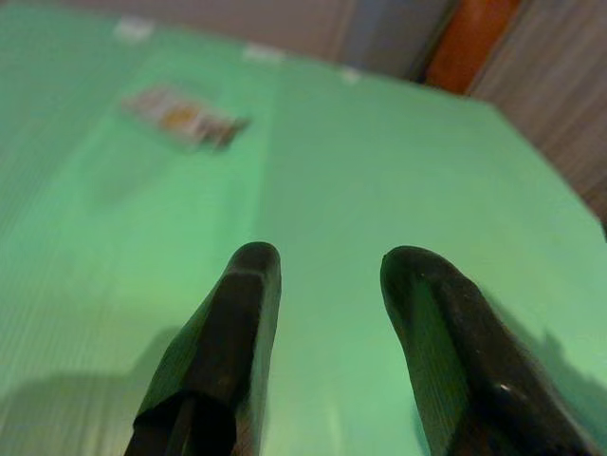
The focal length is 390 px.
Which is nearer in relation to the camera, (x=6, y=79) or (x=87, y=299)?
(x=87, y=299)

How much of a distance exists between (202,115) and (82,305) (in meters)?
0.185

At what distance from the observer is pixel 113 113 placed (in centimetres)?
28.4

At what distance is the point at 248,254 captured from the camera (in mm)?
92

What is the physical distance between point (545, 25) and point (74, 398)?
984 mm

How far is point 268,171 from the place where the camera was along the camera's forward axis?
11.52 inches

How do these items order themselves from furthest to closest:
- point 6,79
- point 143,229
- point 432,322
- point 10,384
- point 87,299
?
point 6,79, point 143,229, point 87,299, point 10,384, point 432,322

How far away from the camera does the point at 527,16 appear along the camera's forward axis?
0.803 metres

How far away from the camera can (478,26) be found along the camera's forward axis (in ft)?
3.021

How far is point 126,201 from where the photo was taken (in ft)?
0.766

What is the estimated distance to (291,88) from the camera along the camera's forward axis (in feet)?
1.296

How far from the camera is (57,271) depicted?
192mm

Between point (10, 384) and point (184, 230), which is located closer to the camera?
point (10, 384)

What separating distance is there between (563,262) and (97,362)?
36.0 centimetres

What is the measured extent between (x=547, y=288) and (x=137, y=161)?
1.055 feet

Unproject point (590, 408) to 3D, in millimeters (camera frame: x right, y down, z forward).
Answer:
(174, 111, 237)

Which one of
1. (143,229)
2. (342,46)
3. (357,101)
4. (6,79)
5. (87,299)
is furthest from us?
(342,46)

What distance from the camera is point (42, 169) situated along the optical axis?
0.757ft

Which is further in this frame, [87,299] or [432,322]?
[87,299]

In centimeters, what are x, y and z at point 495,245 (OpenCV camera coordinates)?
(15.6, 1.4, 32.0)

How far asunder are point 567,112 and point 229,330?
0.933 meters

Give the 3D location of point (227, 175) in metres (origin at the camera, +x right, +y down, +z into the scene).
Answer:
(-0.058, -0.038, 0.276)

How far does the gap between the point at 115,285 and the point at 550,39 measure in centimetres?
93.2
